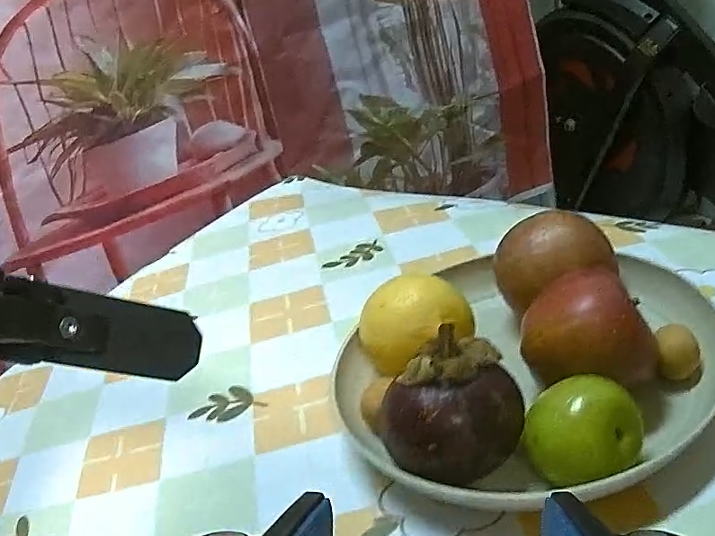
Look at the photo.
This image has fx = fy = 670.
Looking through the back of a transparency of this image, is the mangosteen on the right or left of the green apple?
(A) left
(B) right
B
Which side of the image centre has room free of the green apple, right or left?
(A) left
(B) right
A
Suppose another picture is butted against this photo's left edge. Is the plate at (x=702, y=419) nearer that shared border than the opposite edge?
(A) yes
(B) no
B
